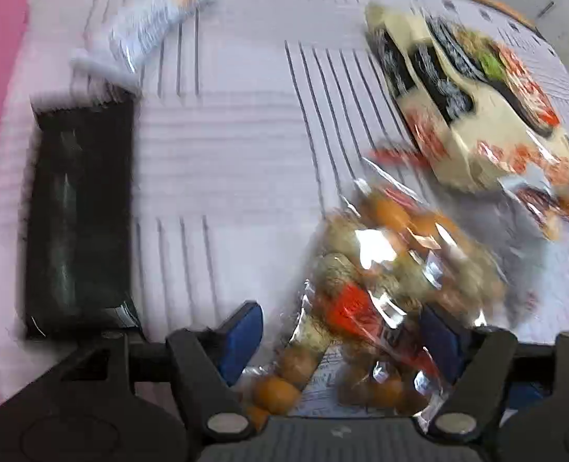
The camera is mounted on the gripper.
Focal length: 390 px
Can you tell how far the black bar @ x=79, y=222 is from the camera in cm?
About 16 cm.
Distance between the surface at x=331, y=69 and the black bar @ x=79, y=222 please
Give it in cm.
About 18 cm.
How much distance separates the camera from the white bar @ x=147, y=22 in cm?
About 19 cm.
